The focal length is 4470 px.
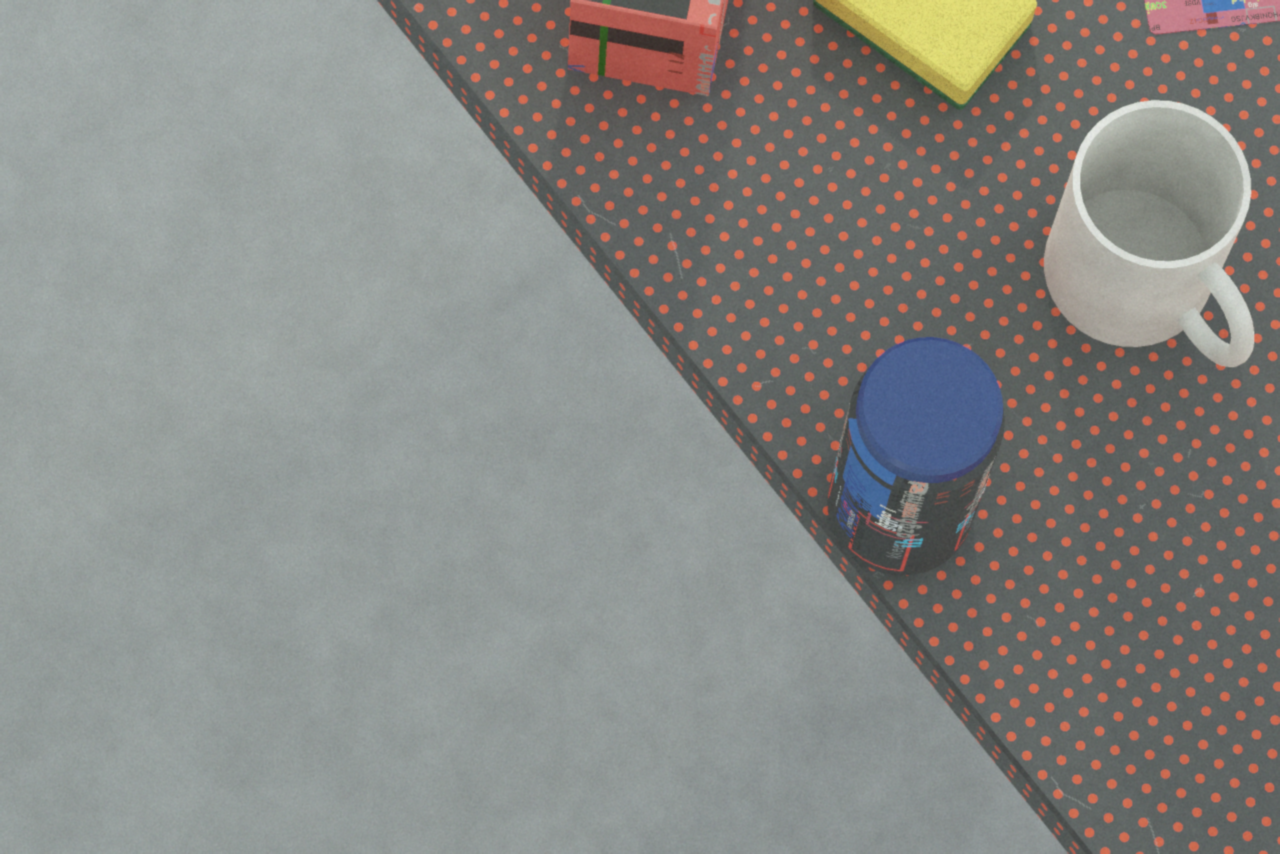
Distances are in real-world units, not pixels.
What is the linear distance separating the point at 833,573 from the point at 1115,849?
3.340 ft

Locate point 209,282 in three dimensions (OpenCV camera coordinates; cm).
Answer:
(-28.8, -9.7, 299.0)

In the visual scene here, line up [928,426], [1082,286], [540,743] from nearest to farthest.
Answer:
[928,426] < [1082,286] < [540,743]

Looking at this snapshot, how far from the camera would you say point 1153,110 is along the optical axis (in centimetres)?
192.6

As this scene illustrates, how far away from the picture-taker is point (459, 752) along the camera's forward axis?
9.509 feet

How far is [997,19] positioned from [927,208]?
0.091 metres

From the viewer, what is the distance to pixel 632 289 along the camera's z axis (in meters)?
2.002

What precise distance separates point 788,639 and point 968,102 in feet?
3.093

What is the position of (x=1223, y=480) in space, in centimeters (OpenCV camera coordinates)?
(25.9, 2.4, 198.3)

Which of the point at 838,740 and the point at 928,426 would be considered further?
the point at 838,740

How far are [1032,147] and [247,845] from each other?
103.0cm

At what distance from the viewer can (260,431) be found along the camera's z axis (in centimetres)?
296.0

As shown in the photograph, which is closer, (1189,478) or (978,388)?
(978,388)

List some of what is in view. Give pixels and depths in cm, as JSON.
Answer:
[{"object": "mug", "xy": [1154, 212], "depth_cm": 201.6}]

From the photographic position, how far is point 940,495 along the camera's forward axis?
1844 mm

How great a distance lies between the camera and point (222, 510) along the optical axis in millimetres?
2942

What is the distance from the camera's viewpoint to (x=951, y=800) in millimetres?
2899

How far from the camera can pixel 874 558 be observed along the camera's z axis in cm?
194.3
